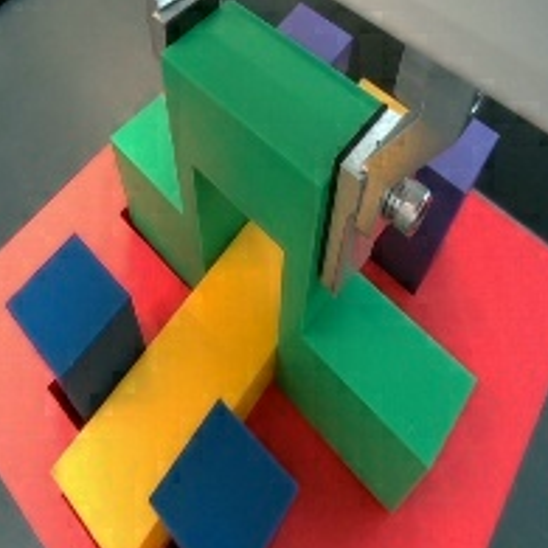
Question: Next, the distance between point (102, 349) and point (49, 214).
A: 10.2 centimetres
B: 5.9 centimetres
Answer: A

Question: ok so point (63, 512) and point (366, 198), which one is further away from the camera in this shot
A: point (63, 512)
B: point (366, 198)
Answer: A

Question: Can you estimate how far point (366, 198) is from point (167, 456)?
A: 9.3 centimetres
B: 34.7 centimetres
C: 18.0 centimetres
D: 4.8 centimetres
Answer: A

